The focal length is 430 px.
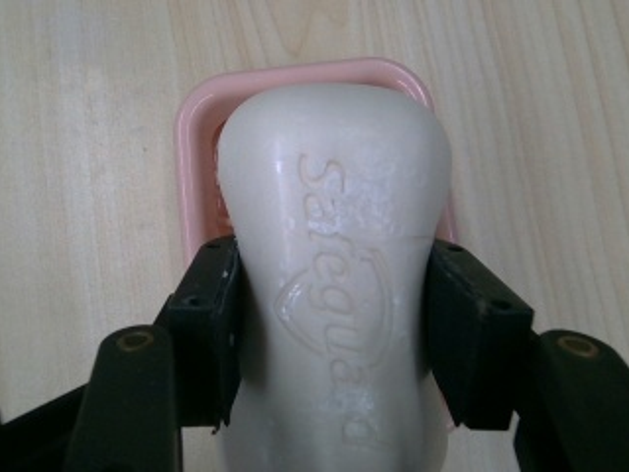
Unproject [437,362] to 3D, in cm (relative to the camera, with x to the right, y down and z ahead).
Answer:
(2.2, 2.3, 8.0)

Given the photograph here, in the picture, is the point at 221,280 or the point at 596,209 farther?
the point at 596,209

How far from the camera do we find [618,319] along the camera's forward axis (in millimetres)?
172

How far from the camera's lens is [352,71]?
0.461ft

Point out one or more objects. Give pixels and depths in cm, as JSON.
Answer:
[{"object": "pink soap dish", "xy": [199, 126], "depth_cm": 13.4}, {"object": "white soap bar", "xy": [333, 246], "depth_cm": 7.2}]

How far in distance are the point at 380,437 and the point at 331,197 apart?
0.040 meters

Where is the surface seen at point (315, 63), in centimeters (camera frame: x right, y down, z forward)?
(0.0, -5.7, 14.1)

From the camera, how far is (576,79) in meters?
0.181

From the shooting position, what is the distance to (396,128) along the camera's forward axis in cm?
7.6

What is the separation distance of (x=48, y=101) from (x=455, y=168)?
165mm

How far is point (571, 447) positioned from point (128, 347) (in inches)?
2.33

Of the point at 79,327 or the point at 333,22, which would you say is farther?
the point at 333,22

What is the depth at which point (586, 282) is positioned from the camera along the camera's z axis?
0.172 metres

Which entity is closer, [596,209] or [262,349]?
[262,349]

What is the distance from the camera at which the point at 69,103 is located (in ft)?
0.538

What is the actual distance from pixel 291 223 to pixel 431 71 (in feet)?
0.435

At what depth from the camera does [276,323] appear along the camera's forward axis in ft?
0.236

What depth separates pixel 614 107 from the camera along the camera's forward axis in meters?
0.181
